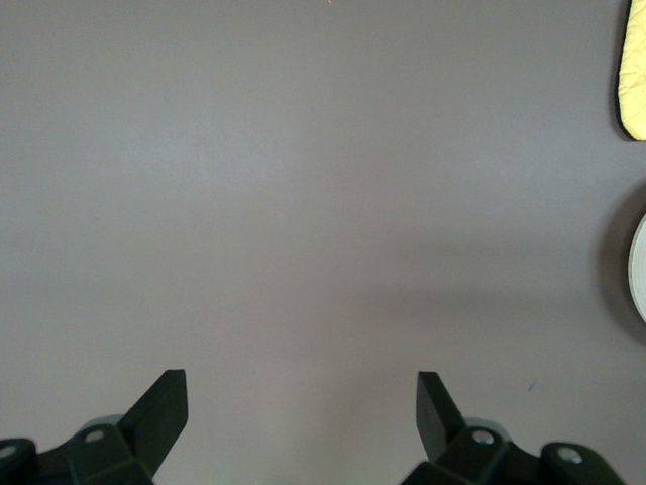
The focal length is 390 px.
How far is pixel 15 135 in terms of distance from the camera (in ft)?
1.972

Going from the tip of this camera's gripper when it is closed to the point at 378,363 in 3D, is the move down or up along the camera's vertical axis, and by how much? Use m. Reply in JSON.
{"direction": "down", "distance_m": 0.129}

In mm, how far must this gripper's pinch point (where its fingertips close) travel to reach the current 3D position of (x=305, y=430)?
557

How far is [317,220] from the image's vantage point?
0.611m

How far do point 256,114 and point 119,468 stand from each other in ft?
1.850

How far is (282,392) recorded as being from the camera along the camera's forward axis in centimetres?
65.2

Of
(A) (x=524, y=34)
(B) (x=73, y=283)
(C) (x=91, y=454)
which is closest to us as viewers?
(C) (x=91, y=454)

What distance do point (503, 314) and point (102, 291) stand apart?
651 millimetres

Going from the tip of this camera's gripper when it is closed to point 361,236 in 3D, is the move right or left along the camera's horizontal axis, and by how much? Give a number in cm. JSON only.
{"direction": "right", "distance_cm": 6.6}

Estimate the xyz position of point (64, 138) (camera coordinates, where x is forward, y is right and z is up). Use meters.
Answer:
(0.600, -0.406, 0.167)

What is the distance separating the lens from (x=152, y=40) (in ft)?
1.898

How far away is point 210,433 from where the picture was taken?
26.19 inches

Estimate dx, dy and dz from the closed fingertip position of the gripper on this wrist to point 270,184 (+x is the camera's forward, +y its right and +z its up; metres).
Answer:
(0.440, -0.076, 0.158)

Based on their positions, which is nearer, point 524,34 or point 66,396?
point 524,34

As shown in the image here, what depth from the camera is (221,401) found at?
25.85 inches

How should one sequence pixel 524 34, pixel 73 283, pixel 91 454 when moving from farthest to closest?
pixel 73 283
pixel 524 34
pixel 91 454

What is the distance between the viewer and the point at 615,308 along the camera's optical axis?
62.2 cm

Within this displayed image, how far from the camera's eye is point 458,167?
1.956 ft

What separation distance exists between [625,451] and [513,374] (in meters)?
0.237

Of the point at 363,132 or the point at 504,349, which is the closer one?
the point at 363,132

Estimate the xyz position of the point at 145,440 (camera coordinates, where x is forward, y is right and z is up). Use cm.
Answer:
(11.9, -5.6, -5.9)

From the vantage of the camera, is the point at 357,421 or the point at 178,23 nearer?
the point at 178,23

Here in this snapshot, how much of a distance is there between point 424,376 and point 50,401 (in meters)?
0.748

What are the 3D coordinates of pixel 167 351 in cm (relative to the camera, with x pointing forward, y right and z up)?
(64.6, -26.4, -17.3)

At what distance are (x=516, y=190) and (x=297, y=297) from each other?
1.245 ft

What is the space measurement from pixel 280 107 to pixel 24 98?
392mm

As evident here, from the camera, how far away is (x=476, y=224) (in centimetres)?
60.8
